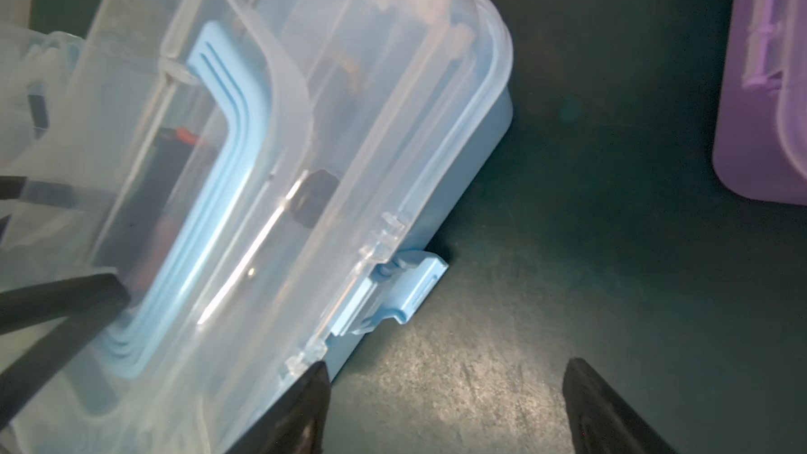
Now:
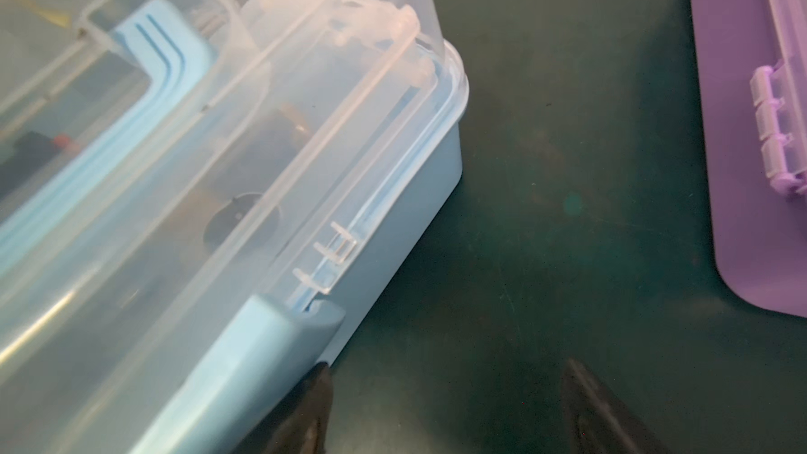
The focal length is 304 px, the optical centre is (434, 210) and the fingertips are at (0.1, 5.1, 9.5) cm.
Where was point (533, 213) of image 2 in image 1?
[529, 126]
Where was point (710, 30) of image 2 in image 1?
out of view
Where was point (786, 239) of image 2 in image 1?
[765, 142]
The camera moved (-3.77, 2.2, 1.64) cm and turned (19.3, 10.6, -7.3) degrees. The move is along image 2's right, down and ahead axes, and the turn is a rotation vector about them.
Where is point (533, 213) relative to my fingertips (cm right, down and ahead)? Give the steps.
Match in image 1: (529, 126)
Lens distortion: small
Corrected for the turn = (529, 126) rotated by (-19.3, -10.6, 7.3) degrees = (471, 240)
Parallax in x = 471 - 533 = -62 px
Pixels from centre = 471 - 434 = 37 px
Depth = (focal length * move right - pixels from centre * move ahead) / parallax = (304 * (-3.77) - 37 * 1.64) / (-62) = (-1146.08 - 60.68) / (-62) = -1206.76 / (-62) = 19.5 cm
Right of the camera = (x - centre x) * depth / focal length = (533 - 434) * 19.5 / 304 = 6.4 cm
Down from the camera = (y - centre y) * depth / focal length = (213 - 210) * 19.5 / 304 = 0.2 cm
Offset = (right, down, depth) - fingertips = (6.4, 0.2, 19.5) - (0.1, 5.1, 9.5) = (6.3, -4.9, 10.0) cm
Between the fingers? no
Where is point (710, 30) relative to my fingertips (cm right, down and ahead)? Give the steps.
Match in image 1: out of view, so can't triangulate
Estimated depth: about 19.6 cm
Right of the camera: about 17.9 cm
Down from the camera: about -10.9 cm
Offset = (right, down, depth) - fingertips = (17.9, -10.9, 19.6) - (0.1, 5.1, 9.5) = (17.8, -16.0, 10.1) cm
Between the fingers? no
